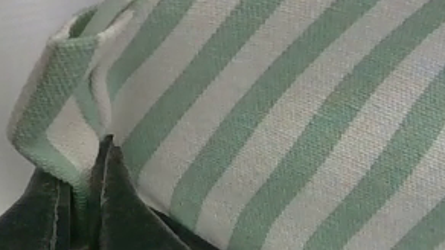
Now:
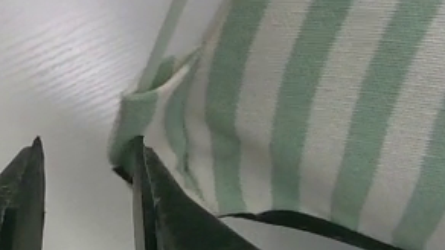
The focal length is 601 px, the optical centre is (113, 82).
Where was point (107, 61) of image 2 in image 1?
out of view
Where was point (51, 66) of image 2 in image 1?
out of view
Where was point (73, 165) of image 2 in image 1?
out of view
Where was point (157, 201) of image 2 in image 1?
on the gripper
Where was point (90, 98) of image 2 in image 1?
out of view
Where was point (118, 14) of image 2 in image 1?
out of view
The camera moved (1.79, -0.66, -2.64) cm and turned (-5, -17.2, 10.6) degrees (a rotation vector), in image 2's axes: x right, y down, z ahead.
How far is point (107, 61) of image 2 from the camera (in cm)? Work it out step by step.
Same point in image 1: out of view, so can't triangulate
Estimated depth ~ 34.6 cm
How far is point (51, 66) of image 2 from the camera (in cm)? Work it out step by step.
Same point in image 1: out of view, so can't triangulate
Estimated depth ~ 34.7 cm
